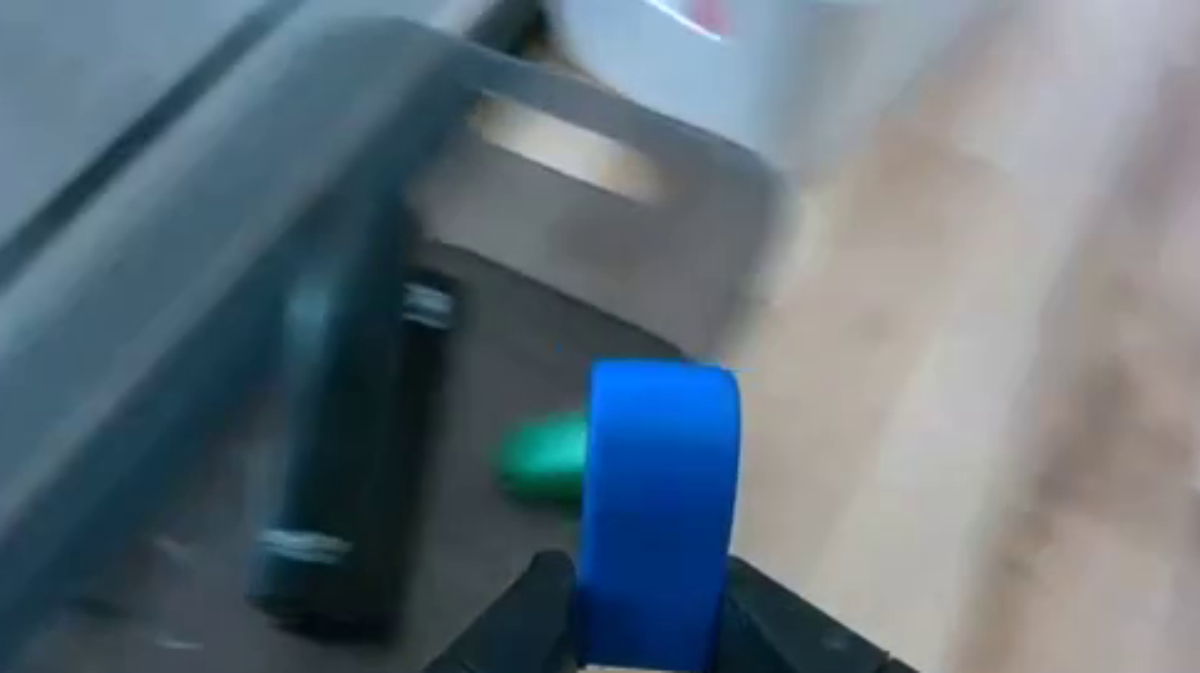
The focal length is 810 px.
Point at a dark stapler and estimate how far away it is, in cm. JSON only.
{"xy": [351, 468], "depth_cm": 22.3}
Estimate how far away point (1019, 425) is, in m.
0.273
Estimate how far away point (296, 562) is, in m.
0.214
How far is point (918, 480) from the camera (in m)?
0.265
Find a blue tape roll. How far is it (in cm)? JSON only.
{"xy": [654, 512], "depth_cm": 9.2}
